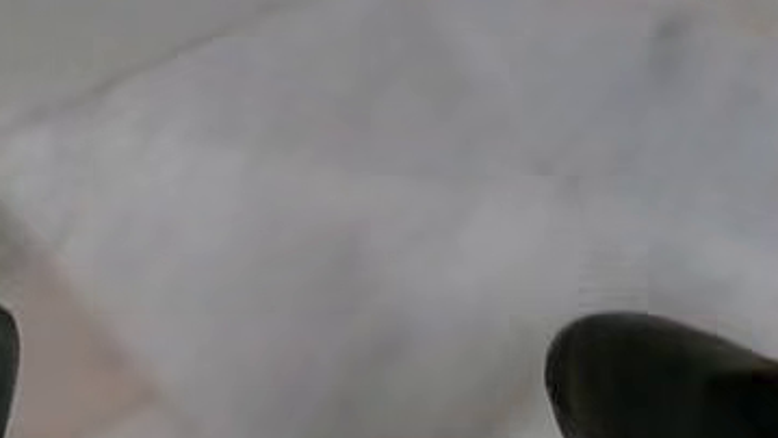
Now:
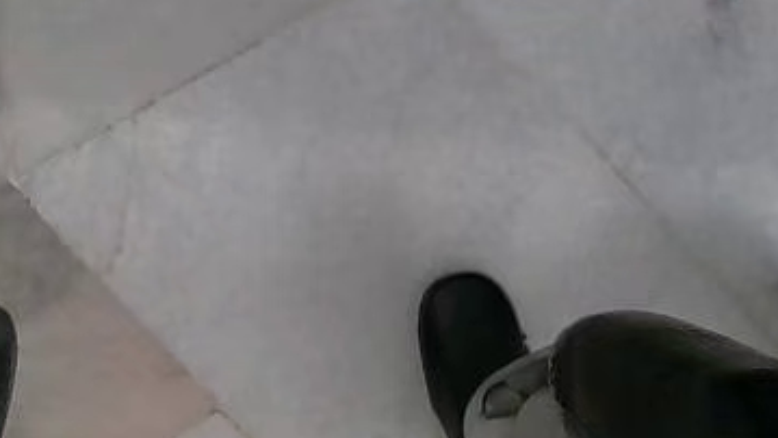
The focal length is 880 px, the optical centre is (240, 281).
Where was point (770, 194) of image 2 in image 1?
[709, 220]
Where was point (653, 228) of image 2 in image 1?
[595, 246]
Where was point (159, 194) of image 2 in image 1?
[112, 178]
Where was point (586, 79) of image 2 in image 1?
[539, 95]
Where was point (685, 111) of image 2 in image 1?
[632, 134]
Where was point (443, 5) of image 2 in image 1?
[405, 13]
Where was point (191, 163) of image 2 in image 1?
[146, 150]
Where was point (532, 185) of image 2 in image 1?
[480, 195]
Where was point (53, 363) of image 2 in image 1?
out of view
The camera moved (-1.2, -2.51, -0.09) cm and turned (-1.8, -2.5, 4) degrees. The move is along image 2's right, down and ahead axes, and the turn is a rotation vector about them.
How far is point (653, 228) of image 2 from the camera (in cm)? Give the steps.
In image 1: (595, 246)
Lens distortion: small
Without the rotation = (595, 246) rotated by (1.8, 2.5, -4) degrees = (637, 191)
Disparity in y = 191 − 228 = -37 px
Pixels from centre = 191 − 281 = -90 px
Depth = (focal length × move down − pixels from centre × move ahead) ÷ disparity = (880 × (-2.51) − (-90) × (-0.09)) ÷ (-37) = (-2208.8 − 8.1) ÷ (-37) = -2216.9 ÷ (-37) = 59.9 cm
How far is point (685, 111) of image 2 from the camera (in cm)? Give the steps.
In image 1: (632, 134)
Lens distortion: small
Without the rotation = (632, 134) rotated by (1.8, 2.5, -4) degrees = (669, 73)
Disparity in y = 73 − 111 = -38 px
Pixels from centre = 73 − 281 = -208 px
Depth = (focal length × move down − pixels from centre × move ahead) ÷ disparity = (880 × (-2.51) − (-208) × (-0.09)) ÷ (-38) = (-2208.8 − 18.72) ÷ (-38) = -2227.52 ÷ (-38) = 58.6 cm
